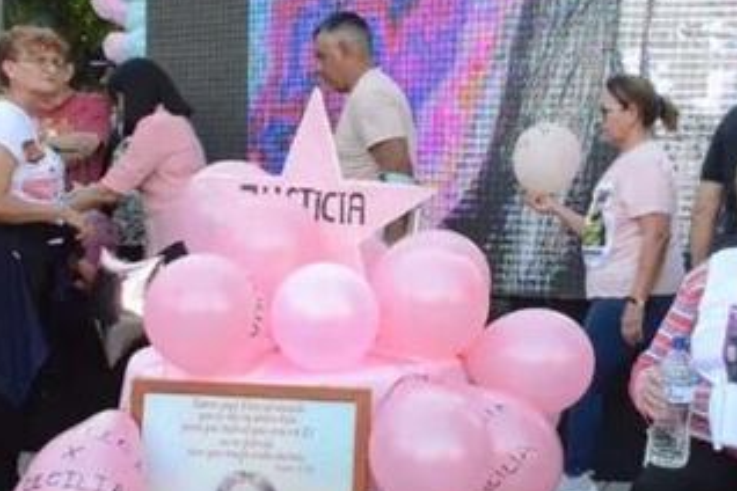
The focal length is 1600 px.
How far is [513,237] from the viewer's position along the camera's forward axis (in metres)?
6.49

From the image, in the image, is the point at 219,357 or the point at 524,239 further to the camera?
the point at 524,239

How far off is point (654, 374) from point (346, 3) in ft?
12.3

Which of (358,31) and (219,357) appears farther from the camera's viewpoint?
(358,31)

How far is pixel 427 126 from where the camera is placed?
6.69 meters

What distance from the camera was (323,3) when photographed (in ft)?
22.8

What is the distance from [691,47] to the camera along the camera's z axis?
245 inches

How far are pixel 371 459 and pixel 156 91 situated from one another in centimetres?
278

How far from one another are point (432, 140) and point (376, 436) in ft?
10.8

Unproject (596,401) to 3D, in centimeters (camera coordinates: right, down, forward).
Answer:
(82, 56, 571)

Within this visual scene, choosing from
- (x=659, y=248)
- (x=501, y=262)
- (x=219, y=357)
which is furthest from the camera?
(x=501, y=262)

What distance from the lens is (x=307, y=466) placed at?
349 centimetres

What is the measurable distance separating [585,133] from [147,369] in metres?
2.91

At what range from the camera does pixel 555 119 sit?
6431 mm

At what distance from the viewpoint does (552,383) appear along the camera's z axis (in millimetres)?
3943

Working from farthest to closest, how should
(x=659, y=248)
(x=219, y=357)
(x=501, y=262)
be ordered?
1. (x=501, y=262)
2. (x=659, y=248)
3. (x=219, y=357)

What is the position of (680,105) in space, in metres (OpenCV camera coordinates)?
(1.23, -0.56, 6.26)

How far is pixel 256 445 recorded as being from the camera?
11.6 ft

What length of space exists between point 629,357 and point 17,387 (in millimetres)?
2115

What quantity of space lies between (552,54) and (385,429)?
10.7 feet

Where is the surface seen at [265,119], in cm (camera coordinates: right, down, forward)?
(-45, -56, 717)

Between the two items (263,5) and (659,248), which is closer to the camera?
(659,248)

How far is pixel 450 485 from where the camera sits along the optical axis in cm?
341
